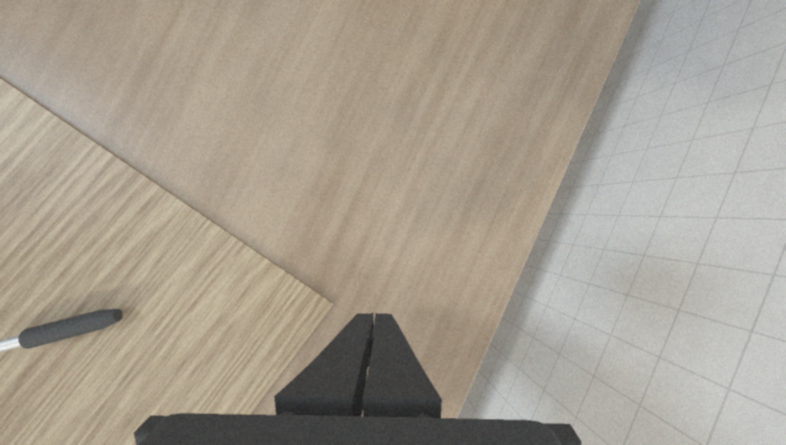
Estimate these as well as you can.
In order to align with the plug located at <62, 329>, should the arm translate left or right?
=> left
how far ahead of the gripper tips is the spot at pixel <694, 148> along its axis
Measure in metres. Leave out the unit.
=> 0.07
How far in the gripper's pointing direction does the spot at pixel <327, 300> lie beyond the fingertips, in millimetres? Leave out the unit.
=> 24
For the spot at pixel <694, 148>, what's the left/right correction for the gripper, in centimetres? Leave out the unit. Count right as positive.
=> 19
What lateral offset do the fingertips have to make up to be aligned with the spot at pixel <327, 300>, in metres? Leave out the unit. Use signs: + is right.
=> -0.03
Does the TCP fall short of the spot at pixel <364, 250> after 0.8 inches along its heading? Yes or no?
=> Yes
